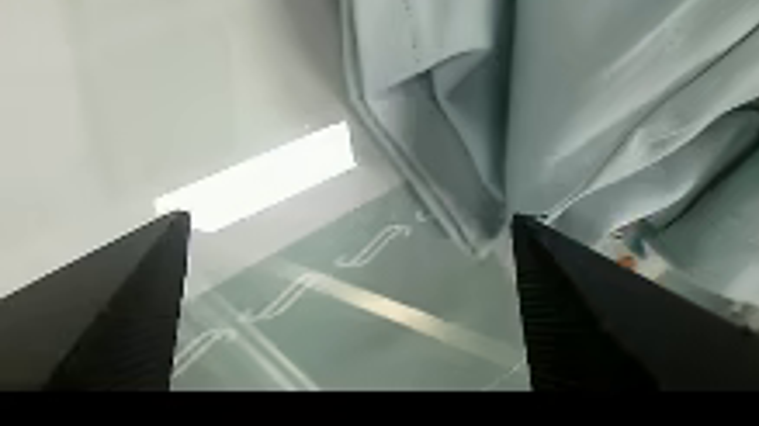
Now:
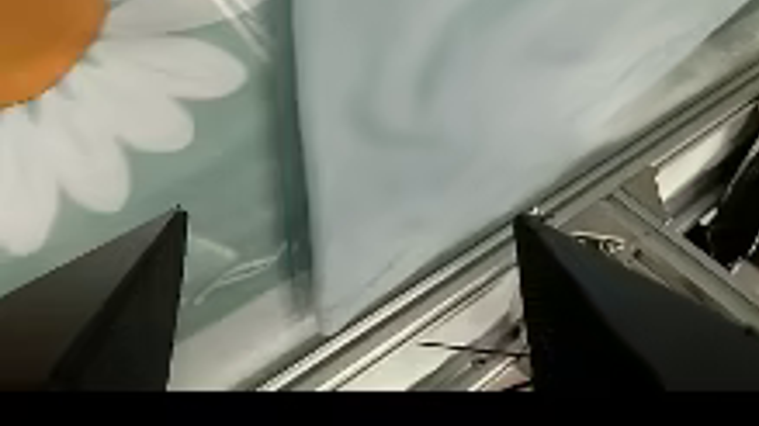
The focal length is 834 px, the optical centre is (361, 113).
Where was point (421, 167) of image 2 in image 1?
out of view
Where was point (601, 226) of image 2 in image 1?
out of view
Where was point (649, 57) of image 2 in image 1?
out of view
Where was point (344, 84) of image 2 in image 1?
out of view
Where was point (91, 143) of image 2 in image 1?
out of view
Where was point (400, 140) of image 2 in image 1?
out of view
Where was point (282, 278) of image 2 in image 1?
out of view
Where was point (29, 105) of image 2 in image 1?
out of view
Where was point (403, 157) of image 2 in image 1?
out of view
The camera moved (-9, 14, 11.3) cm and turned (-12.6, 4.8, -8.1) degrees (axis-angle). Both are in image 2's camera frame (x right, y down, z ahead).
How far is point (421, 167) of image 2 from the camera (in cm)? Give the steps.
In image 1: out of view, so can't triangulate
Depth ≈ 29.4 cm
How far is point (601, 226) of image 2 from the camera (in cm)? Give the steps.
In image 1: out of view, so can't triangulate
Depth ≈ 41.2 cm
